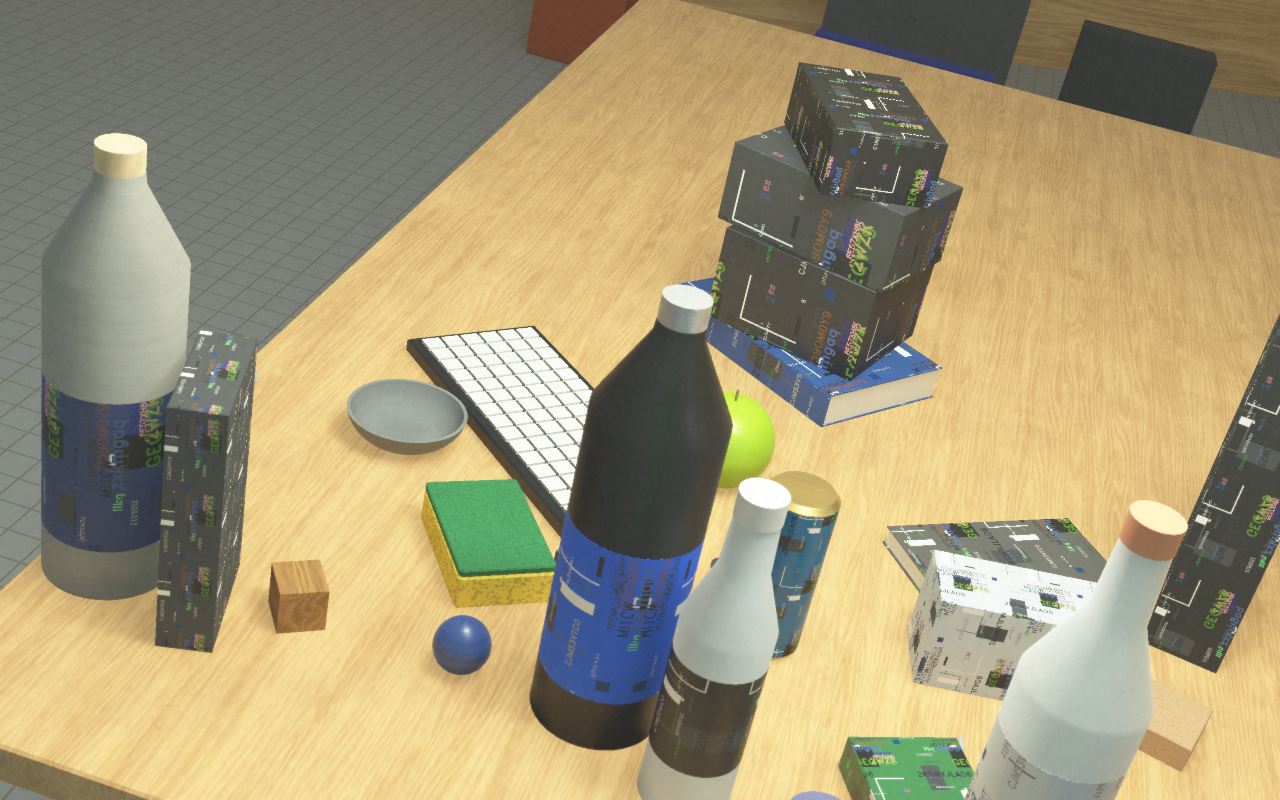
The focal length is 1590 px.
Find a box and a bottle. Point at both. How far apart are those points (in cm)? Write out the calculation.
Box: at (984, 621), depth ≈ 112.1 cm
Bottle: at (718, 659), depth ≈ 92.3 cm
Offset in the image plane ≈ 19.8 cm
Depth offset = 112.1 − 92.3 = 19.8 cm
Straight-line distance = √(offset in the image plane² + depth offset²) = √(19.8² + 19.8²) = 28.0 cm
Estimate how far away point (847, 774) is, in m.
1.043
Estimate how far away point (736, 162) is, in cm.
146.6
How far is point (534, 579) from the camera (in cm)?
113.5
